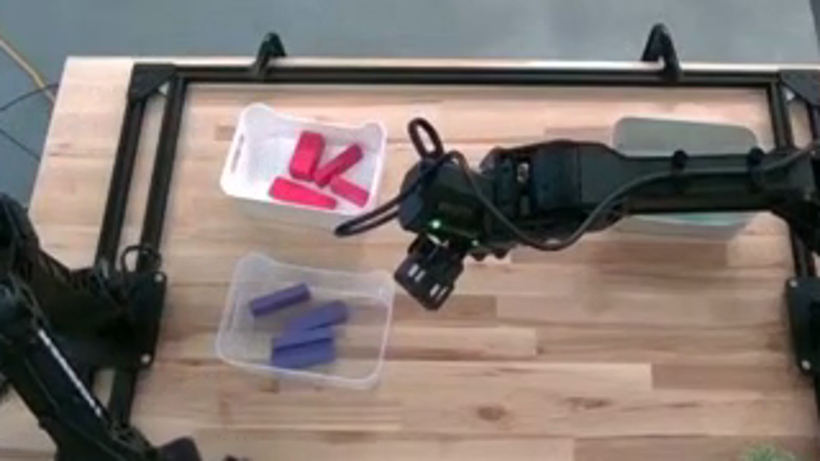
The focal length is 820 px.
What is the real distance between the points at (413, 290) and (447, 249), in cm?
5.5
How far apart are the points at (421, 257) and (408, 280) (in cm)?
2.6
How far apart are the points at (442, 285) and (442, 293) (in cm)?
0.7
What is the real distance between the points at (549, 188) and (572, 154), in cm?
3.5
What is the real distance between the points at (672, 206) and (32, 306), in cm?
51.9
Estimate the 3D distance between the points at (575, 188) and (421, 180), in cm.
13.2
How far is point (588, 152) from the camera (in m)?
0.67
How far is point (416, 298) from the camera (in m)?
0.79
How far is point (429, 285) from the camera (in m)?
0.79
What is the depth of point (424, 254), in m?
0.79
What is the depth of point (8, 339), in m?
0.63
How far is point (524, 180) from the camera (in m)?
0.85
